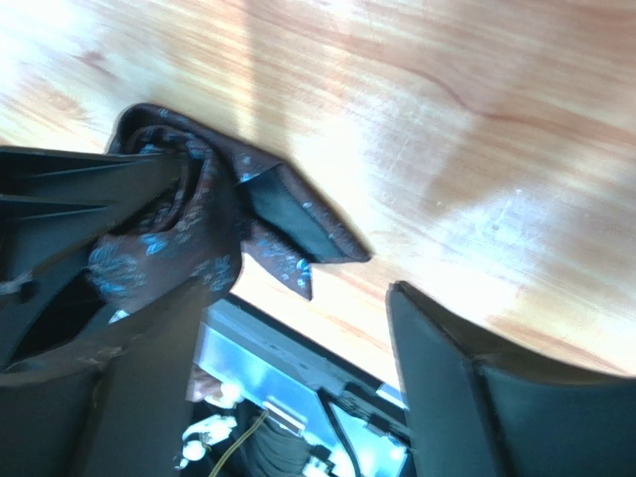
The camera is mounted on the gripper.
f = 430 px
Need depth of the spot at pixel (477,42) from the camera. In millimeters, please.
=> roughly 93 mm
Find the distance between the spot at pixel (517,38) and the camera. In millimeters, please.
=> roughly 88 mm
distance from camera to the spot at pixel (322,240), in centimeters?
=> roughly 18.3 cm
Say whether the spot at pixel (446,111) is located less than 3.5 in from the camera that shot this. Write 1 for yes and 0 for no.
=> 0
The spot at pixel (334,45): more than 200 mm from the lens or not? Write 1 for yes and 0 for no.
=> 0
